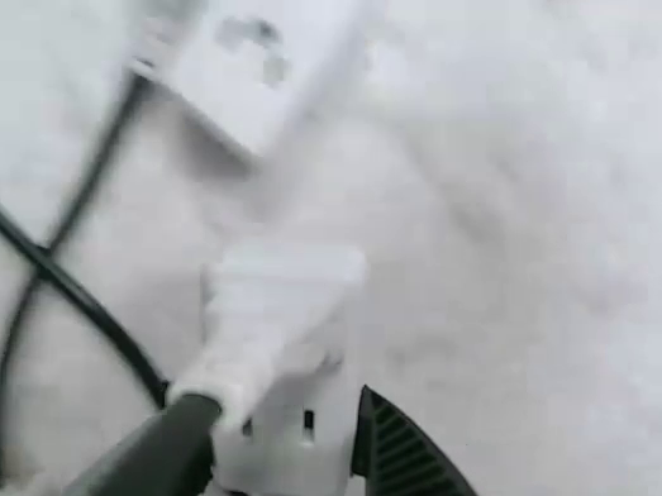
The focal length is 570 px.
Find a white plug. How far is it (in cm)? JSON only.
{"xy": [304, 287], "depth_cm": 10.5}
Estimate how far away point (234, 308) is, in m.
0.103
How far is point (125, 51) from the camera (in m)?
0.155
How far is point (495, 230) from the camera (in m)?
0.152
